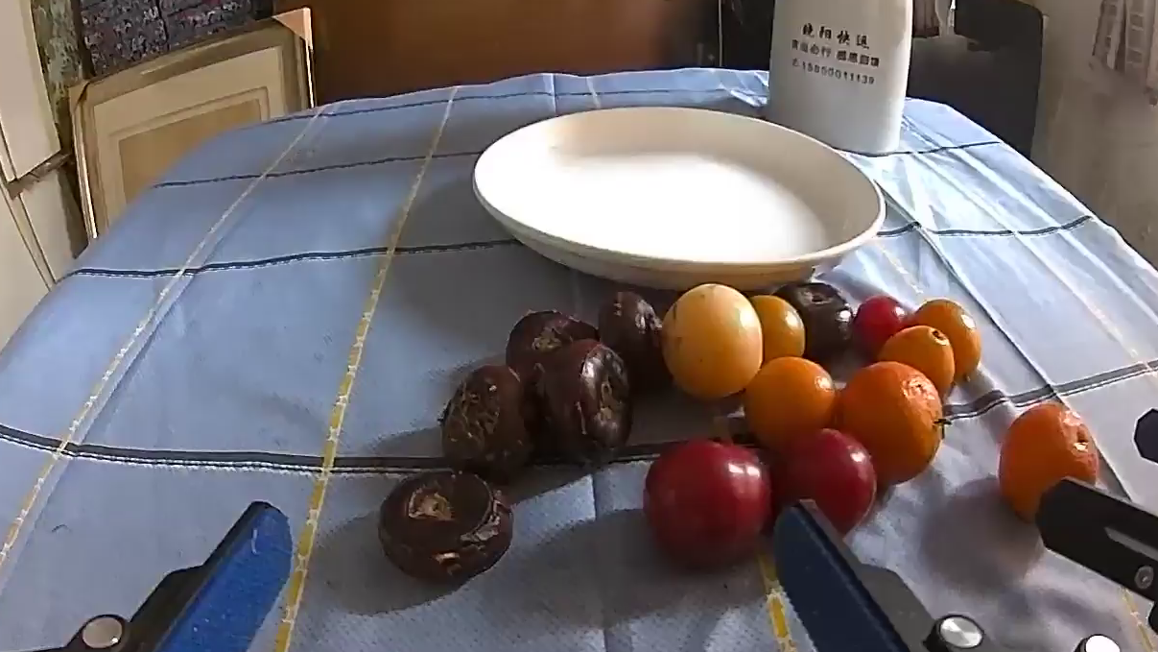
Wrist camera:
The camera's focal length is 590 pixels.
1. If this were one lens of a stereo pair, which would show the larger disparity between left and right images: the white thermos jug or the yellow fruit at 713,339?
the yellow fruit
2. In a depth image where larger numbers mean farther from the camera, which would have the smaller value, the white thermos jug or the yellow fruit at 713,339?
the yellow fruit
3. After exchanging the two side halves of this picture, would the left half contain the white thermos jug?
yes
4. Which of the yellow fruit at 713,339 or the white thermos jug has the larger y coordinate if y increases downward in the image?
the yellow fruit
